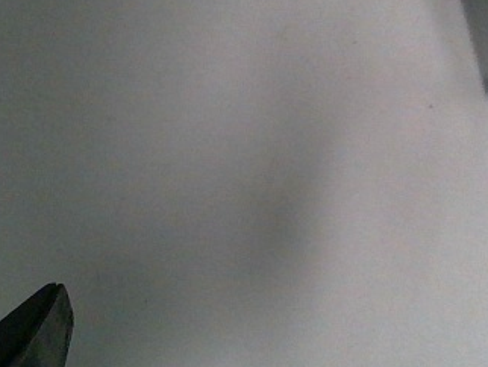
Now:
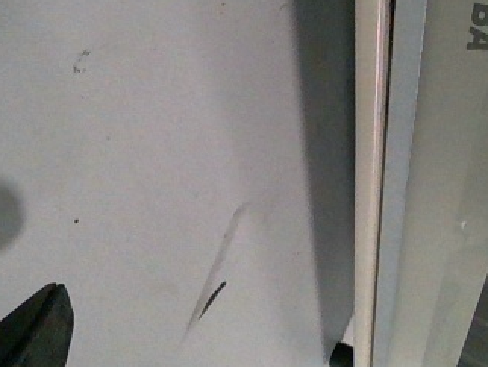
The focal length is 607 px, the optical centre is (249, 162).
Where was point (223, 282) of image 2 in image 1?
out of view
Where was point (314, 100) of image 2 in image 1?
out of view
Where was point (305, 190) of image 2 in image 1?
out of view
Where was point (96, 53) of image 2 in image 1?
out of view
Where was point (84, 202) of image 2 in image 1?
out of view
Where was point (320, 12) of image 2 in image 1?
out of view
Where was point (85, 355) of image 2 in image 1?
out of view
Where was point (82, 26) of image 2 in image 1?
out of view
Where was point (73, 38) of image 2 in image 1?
out of view
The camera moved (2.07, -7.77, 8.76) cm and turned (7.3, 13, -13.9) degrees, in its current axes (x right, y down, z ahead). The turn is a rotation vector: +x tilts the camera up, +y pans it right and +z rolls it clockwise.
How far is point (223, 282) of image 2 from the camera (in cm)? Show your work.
Same point in image 1: out of view, so can't triangulate
Estimated depth ≈ 17.8 cm
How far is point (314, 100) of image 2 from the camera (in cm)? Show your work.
Same point in image 1: out of view, so can't triangulate
Estimated depth ≈ 19.4 cm
